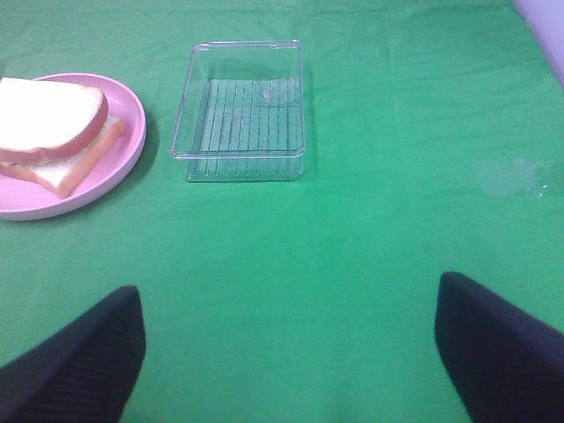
<question>lateral delta fingertips to the plate at pixel (24, 200)</question>
<answer>Left: 25.4 centimetres</answer>
<question>How much further along its pointing direction must the tool tip go to reach the level of the plate at pixel (24, 200)?</question>
<answer>Roughly 32.3 centimetres</answer>
